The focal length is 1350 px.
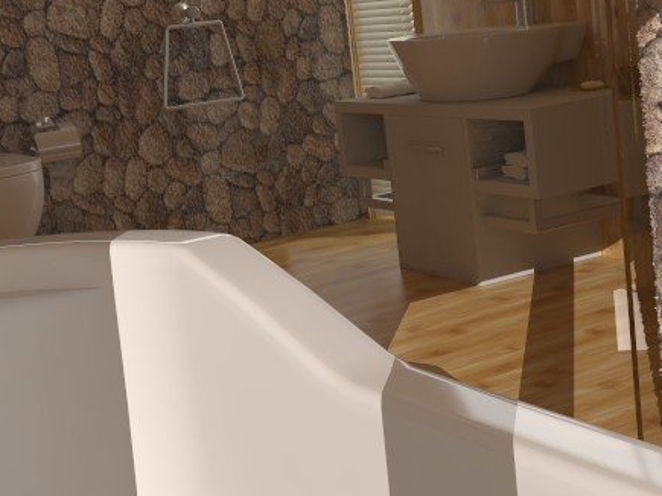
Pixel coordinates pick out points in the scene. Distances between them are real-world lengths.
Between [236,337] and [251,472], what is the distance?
0.49 ft

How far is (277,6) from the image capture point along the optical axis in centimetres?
538

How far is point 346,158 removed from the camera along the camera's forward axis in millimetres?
4821

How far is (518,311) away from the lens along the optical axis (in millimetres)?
3862

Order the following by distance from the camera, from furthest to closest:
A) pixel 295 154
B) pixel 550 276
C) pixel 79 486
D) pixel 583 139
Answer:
1. pixel 295 154
2. pixel 550 276
3. pixel 583 139
4. pixel 79 486

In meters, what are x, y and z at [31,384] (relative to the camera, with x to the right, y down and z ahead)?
(-0.37, 0.17, 1.70)

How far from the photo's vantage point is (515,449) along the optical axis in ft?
3.47

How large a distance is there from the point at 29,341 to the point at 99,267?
14 centimetres

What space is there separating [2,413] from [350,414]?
61 cm

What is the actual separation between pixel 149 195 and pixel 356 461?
4005mm

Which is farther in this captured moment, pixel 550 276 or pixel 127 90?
pixel 127 90

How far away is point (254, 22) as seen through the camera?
17.5 feet

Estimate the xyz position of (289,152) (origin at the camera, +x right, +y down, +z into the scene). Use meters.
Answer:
(-0.16, -0.38, 5.47)

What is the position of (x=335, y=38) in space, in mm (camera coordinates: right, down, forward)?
(21, -852, 5521)

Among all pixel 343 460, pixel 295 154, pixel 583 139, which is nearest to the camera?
pixel 343 460

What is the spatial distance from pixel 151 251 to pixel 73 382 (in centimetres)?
21

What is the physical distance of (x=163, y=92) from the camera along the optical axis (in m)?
5.07

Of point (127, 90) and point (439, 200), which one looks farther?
point (127, 90)

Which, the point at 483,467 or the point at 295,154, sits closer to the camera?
the point at 483,467

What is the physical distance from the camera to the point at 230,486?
1.53 meters

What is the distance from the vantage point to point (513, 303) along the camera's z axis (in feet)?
13.0

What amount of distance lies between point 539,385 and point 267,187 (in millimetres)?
2472

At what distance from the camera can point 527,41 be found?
4127mm
